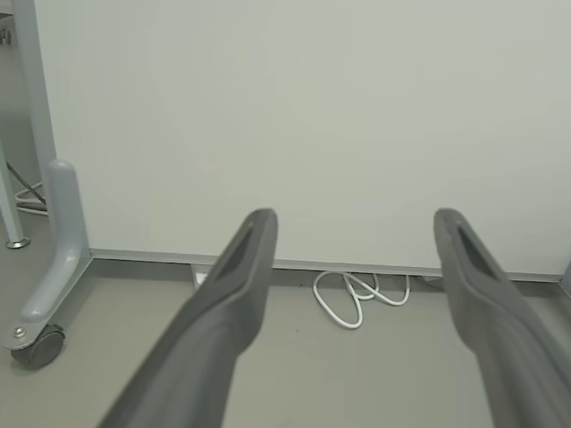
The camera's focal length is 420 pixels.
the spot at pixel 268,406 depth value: 63.0 cm
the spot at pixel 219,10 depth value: 57.1 cm
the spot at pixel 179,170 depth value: 70.2 cm
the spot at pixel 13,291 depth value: 80.7 cm
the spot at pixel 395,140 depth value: 65.1 cm
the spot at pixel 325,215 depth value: 73.3 cm
